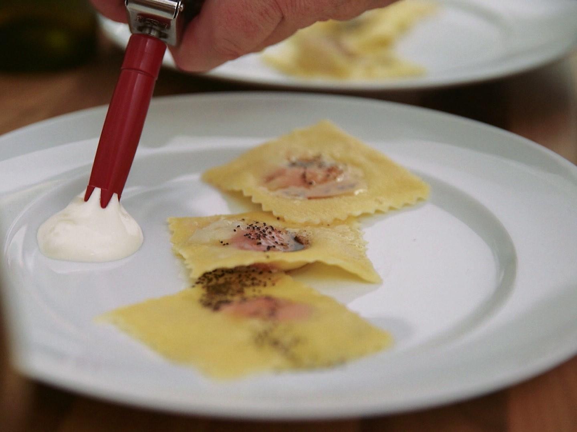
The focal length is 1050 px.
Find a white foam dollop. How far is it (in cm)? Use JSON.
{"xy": [90, 231], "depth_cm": 40.5}
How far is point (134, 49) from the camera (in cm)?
42.0
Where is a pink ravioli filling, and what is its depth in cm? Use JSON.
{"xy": [313, 179], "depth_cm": 47.0}
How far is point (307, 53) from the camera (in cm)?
60.9
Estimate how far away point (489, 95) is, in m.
0.592
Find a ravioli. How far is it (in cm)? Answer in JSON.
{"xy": [249, 325], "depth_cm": 35.6}
